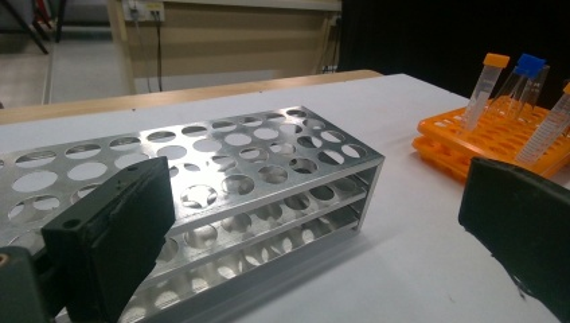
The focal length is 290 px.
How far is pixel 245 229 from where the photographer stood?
0.173m

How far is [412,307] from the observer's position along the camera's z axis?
0.196 m

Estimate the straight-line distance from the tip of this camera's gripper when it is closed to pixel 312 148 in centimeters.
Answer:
9.9

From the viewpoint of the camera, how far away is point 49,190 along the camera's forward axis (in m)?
0.150

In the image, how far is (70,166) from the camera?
167mm

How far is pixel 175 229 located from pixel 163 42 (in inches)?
60.31

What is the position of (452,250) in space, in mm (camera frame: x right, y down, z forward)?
(140, 75, 243)

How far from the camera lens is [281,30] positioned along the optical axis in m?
1.721

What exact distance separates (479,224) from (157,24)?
1.596 metres

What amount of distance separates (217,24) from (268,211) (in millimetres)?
1568

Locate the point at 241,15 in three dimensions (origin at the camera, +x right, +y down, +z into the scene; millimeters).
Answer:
(-233, -782, 1556)

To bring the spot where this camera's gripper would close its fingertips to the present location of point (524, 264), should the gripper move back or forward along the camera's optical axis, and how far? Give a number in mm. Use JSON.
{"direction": "back", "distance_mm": 40}

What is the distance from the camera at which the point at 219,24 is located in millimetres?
1526

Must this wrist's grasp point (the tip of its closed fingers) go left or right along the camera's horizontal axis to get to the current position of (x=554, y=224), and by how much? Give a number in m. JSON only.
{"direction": "right", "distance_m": 0.050}

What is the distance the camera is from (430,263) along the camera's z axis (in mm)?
230

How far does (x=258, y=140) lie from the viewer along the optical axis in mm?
211

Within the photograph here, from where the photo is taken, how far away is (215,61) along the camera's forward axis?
1626mm

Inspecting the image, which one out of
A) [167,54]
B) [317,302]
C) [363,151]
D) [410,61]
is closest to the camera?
[317,302]

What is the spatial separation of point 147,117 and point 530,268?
1.304 feet

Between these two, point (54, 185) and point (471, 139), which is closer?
point (54, 185)

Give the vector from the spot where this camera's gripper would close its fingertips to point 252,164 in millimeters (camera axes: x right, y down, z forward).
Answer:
(-30, 0, 72)

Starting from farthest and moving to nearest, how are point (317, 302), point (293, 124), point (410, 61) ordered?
point (410, 61) > point (293, 124) > point (317, 302)

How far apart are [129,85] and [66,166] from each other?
4.976 feet

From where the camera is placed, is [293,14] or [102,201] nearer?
[102,201]

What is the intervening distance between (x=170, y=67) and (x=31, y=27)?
2.372 meters

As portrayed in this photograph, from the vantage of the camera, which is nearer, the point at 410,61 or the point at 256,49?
the point at 410,61

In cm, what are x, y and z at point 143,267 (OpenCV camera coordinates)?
(-3.5, 2.6, 7.2)
